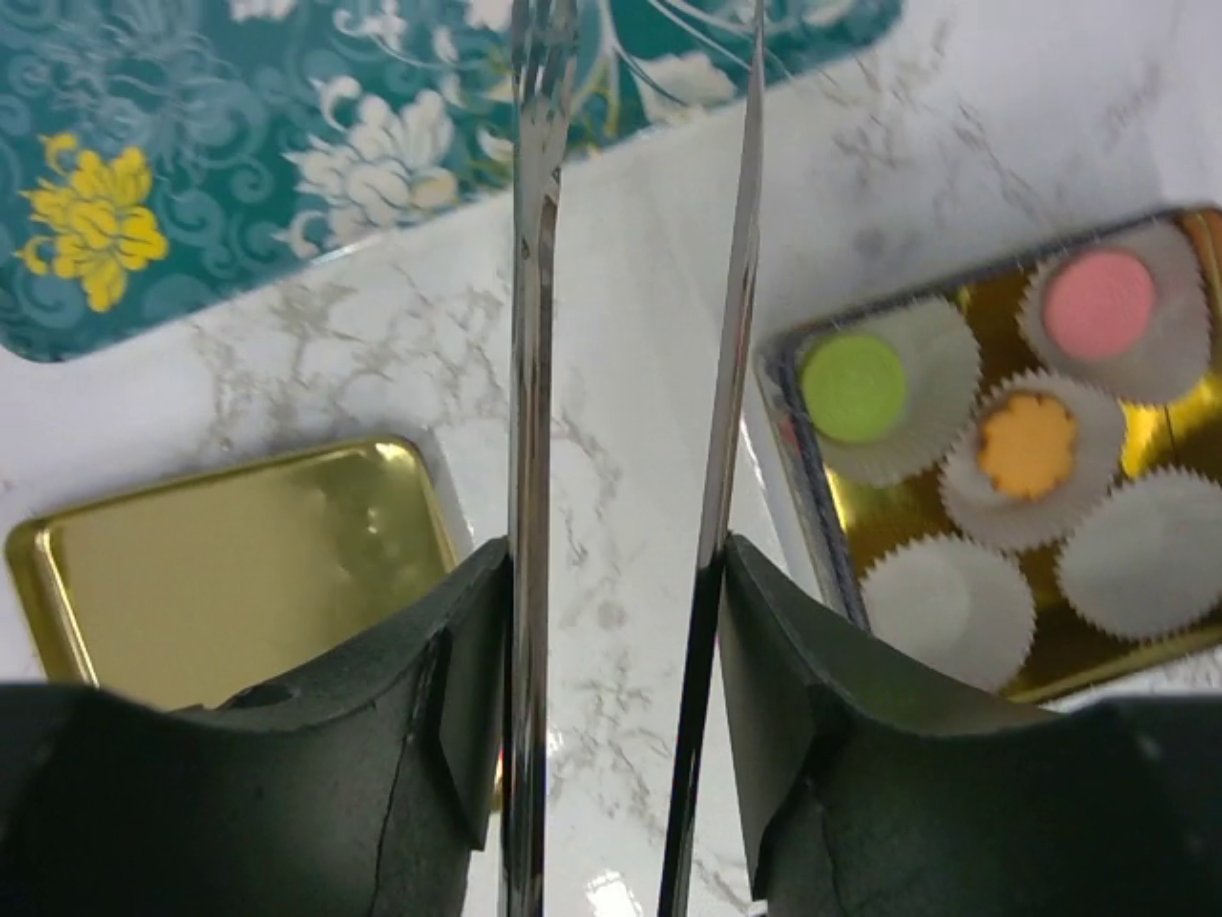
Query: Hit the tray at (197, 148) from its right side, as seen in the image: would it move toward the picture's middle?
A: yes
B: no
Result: B: no
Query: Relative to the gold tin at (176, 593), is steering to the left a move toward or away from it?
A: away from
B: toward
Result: B: toward
